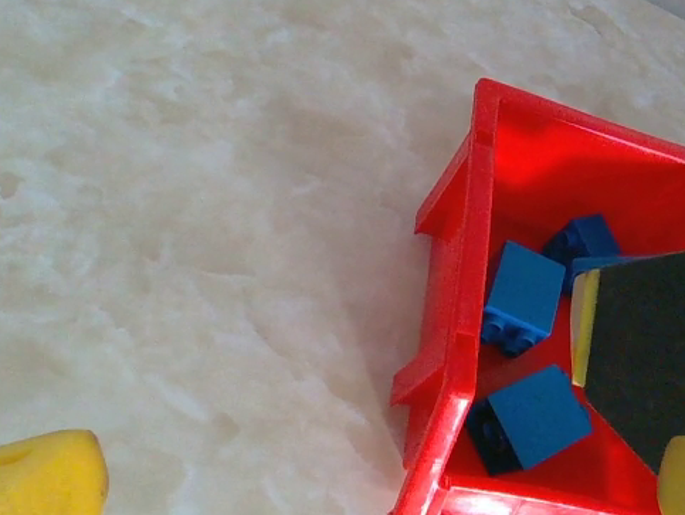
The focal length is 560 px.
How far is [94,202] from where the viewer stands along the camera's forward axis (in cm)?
26.3

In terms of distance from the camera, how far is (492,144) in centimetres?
22.3

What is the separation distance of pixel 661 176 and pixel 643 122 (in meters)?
0.140

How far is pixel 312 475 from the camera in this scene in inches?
9.00

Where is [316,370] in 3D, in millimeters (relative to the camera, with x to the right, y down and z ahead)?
(-11, 50, 248)

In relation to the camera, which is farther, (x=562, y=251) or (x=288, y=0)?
(x=288, y=0)

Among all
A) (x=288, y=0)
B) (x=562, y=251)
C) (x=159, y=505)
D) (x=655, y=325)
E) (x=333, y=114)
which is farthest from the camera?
(x=288, y=0)

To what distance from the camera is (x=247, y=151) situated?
0.962ft

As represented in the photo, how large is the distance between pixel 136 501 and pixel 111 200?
0.434 feet

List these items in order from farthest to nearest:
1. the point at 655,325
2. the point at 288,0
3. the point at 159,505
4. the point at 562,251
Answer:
the point at 288,0 > the point at 562,251 > the point at 159,505 > the point at 655,325

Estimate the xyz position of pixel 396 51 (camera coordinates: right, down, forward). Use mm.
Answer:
(34, -129, 350)

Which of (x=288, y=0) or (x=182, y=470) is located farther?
(x=288, y=0)

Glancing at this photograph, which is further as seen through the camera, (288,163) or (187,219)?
(288,163)

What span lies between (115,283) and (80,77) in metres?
0.118

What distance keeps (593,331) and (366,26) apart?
0.901 ft

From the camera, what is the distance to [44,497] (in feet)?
0.266

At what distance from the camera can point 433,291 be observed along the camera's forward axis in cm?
26.2

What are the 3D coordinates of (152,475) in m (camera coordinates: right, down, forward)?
(-0.073, 0.084, 0.217)

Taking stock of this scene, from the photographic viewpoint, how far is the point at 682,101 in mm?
391

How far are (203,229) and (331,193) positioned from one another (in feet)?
0.221

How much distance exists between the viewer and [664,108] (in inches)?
15.08

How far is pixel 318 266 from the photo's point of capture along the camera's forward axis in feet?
0.892

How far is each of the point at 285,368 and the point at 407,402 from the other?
55 millimetres
